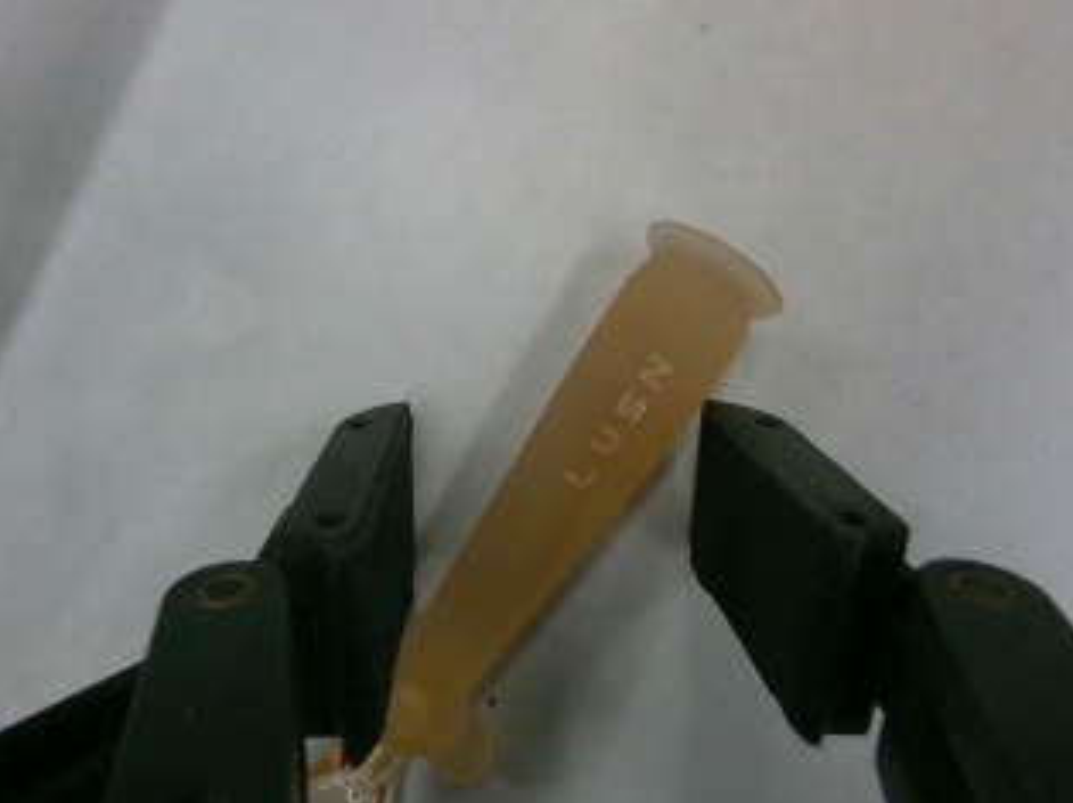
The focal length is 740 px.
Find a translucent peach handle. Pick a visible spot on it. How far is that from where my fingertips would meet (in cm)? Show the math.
Where the fingertips would meet: pixel (562, 449), depth: about 11.2 cm
Translucent peach handle: pixel (664, 343), depth: about 9.6 cm
Ahead = object depth - fingertip depth = 9.6 - 11.2 = -1.6 cm
Right of the fingertips: about 1.2 cm
Down from the fingertips: about -1.5 cm
Straight-line distance = sqrt(ahead^2 + right^2 + down^2) = sqrt((-1.6)^2 + 1.2^2 + (-1.5)^2) = 2.5 cm
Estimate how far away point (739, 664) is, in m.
0.110
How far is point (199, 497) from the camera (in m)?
0.107
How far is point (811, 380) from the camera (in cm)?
11.2
